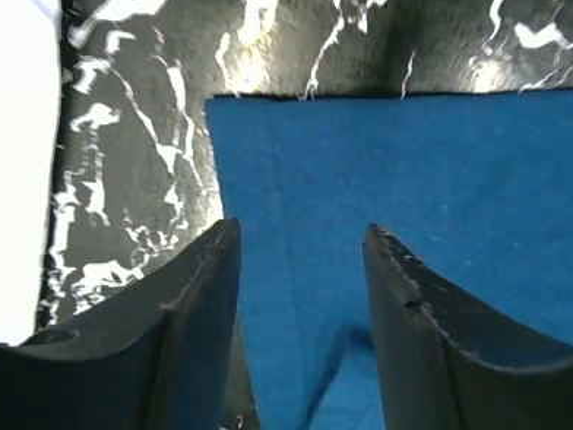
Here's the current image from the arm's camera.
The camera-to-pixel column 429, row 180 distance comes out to 23.5 centimeters.
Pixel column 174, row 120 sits 24.6 centimeters from the camera.
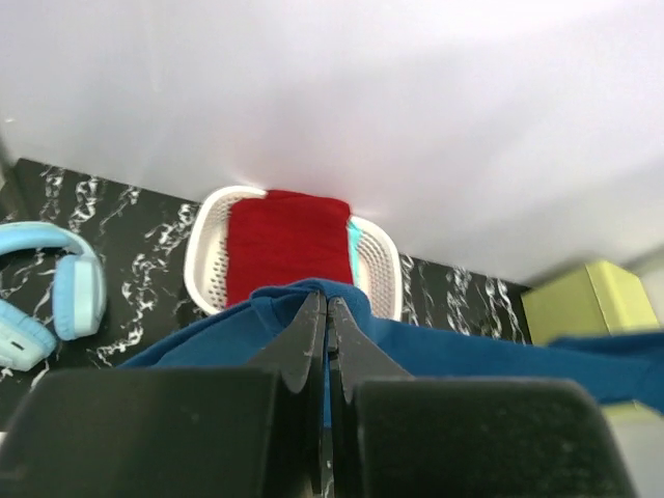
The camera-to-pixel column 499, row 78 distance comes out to 49.3 centimeters.
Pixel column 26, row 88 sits 53.2 centimeters from the camera.
